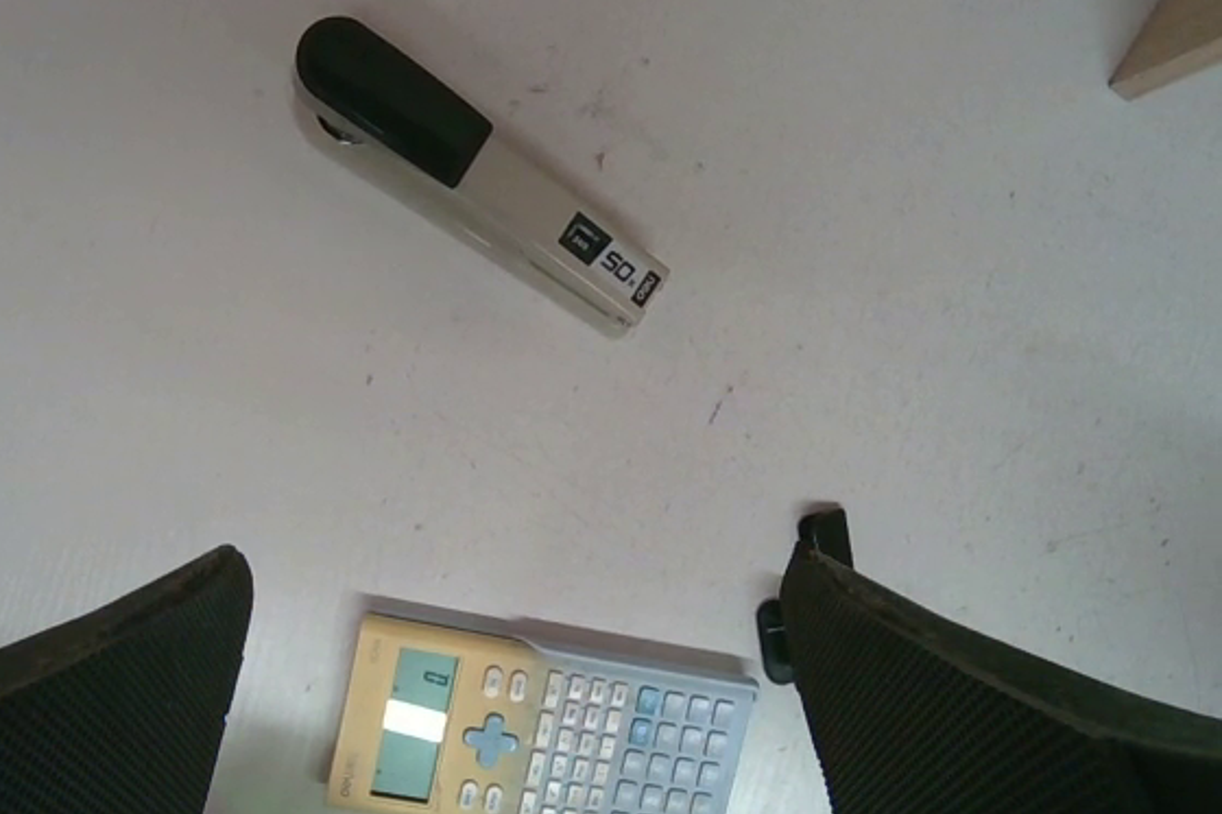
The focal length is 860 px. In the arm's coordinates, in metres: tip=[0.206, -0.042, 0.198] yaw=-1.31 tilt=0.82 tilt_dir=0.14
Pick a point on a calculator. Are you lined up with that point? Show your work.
Calculator: pixel (546, 738)
Where the gripper would land if lowered straight down: (453, 479)
Error right in the picture ≈ 0.035 m
Error up in the picture ≈ -0.100 m
Picture right, in the arm's axes = (cos(yaw), sin(yaw)) = (cos(-1.31), sin(-1.31)) = (0.258, -0.966)
Picture up, in the arm's axes = (-sin(yaw), cos(yaw)) = (0.966, 0.258)
Move = error right × picture right + error up × picture up = 0.035 × (0.258, -0.966) + (-0.100) × (0.966, 0.258) = (-0.088, -0.060) m
Goal = tip + move = (0.206, -0.042) + (-0.088, -0.060) = (0.118, -0.102) m
Length of the move = √((-0.088)² + (-0.060)²) = 0.107 m
Lined up (within 0.02 m)? 0.107 ≥ 0.02, so no
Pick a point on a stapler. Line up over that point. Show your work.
Stapler: pixel (483, 171)
Where the gripper would land if lowered straight down: (453, 479)
Error right in the picture ≈ 0.007 m
Error up in the picture ≈ 0.106 m
Picture right, in the arm's axes = (cos(yaw), sin(yaw)) = (cos(-1.31), sin(-1.31)) = (0.258, -0.966)
Picture up, in the arm's axes = (-sin(yaw), cos(yaw)) = (0.966, 0.258)
Move = error right × picture right + error up × picture up = 0.007 × (0.258, -0.966) + 0.106 × (0.966, 0.258) = (0.104, 0.021) m
Goal = tip + move = (0.206, -0.042) + (0.104, 0.021) = (0.310, -0.021) m
Length of the move = √(0.104² + 0.021²) = 0.106 m
Lined up already (within 0.02 m)? 0.106 ≥ 0.02, so no
